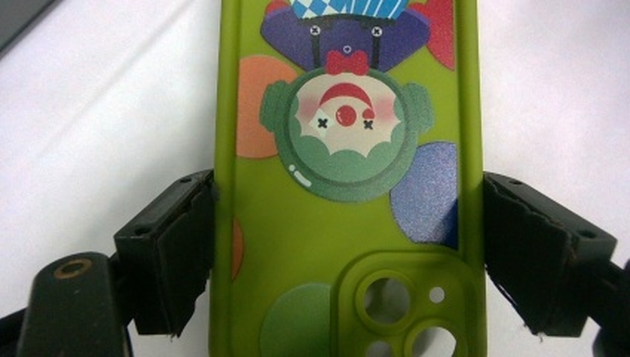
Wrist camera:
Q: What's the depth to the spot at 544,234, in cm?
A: ~6.3 cm.
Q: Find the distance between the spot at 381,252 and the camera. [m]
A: ~0.081 m.
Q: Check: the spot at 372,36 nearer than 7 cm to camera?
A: No.
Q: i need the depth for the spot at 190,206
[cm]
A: ~7.5 cm.
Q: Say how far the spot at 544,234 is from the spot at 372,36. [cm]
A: ~6.3 cm.
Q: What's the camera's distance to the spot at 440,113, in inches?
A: ~3.4 in.
